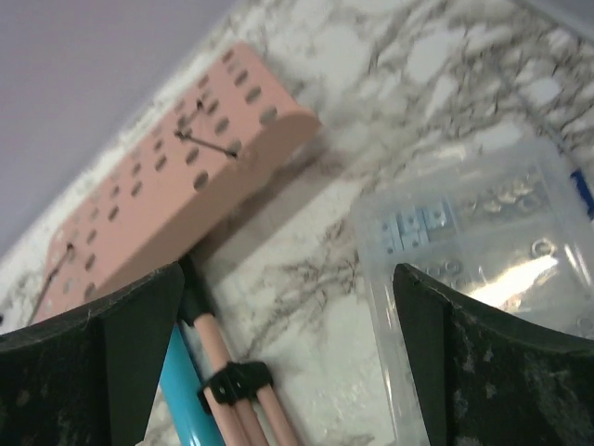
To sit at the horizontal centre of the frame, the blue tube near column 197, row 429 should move right.
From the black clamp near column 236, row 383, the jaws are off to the right as seen in the photo.
